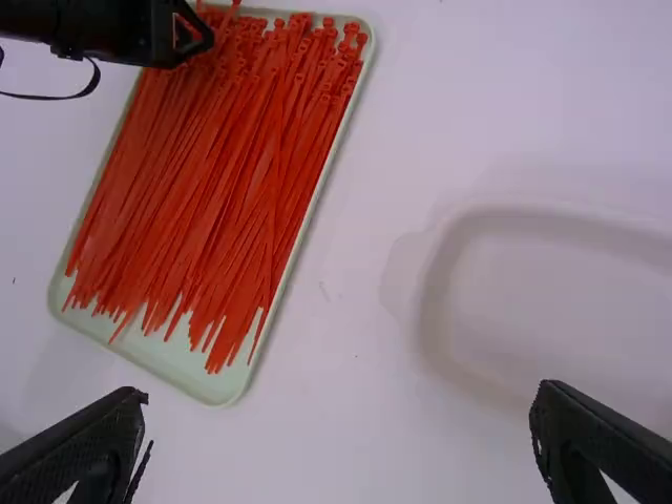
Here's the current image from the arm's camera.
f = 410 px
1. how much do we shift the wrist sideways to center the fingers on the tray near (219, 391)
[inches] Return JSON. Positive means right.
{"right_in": -4.1}
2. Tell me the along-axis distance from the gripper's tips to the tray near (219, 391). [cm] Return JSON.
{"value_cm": 20.1}
